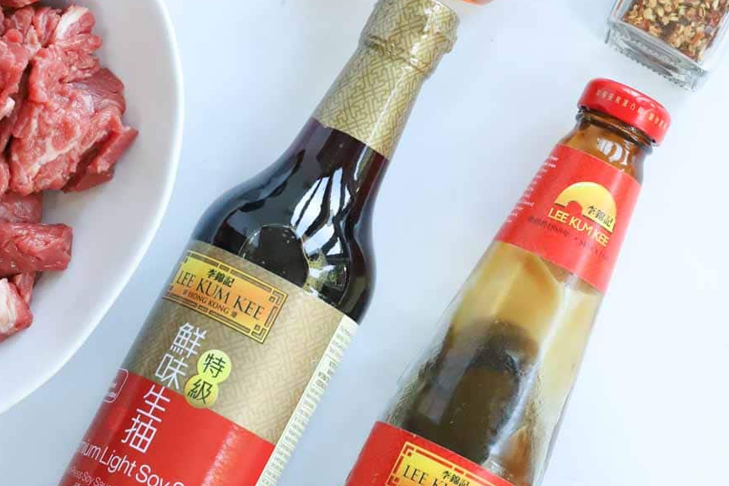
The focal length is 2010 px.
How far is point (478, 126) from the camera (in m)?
0.766
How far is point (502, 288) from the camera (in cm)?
70.2
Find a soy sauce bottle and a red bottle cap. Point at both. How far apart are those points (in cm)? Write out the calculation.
Soy sauce bottle: pixel (237, 351), depth ≈ 66.9 cm
Red bottle cap: pixel (627, 106), depth ≈ 69.3 cm
Offset in the image plane ≈ 15.6 cm
Depth offset = 69.3 − 66.9 = 2.4 cm
Distance = √(offset in the image plane² + depth offset²) = √(15.6² + 2.4²) = 15.8 cm
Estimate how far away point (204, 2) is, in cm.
76.5
